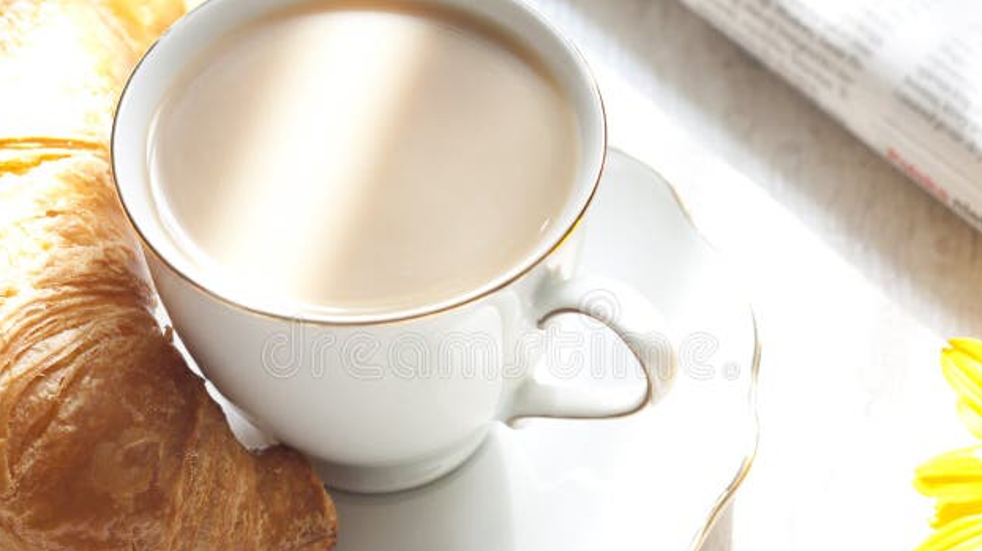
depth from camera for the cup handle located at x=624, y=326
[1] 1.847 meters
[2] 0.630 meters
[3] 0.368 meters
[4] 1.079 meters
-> [3] 0.368 meters
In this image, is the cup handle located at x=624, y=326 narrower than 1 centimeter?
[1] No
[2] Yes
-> [1] No
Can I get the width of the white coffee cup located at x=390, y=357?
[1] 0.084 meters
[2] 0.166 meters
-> [1] 0.084 meters
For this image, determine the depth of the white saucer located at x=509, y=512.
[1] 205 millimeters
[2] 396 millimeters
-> [2] 396 millimeters
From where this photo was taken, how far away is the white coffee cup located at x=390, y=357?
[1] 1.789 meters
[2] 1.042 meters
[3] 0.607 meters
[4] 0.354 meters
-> [4] 0.354 meters
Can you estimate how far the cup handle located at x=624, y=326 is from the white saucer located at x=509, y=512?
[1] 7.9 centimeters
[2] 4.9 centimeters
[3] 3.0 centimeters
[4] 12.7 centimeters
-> [2] 4.9 centimeters
